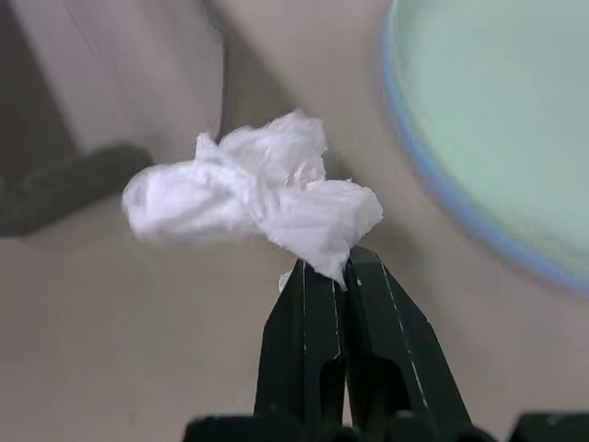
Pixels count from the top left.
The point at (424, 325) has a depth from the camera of 66 millimetres.
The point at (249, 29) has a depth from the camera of 173 millimetres.
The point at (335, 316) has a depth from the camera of 66 millimetres.
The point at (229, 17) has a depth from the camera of 173 millimetres.
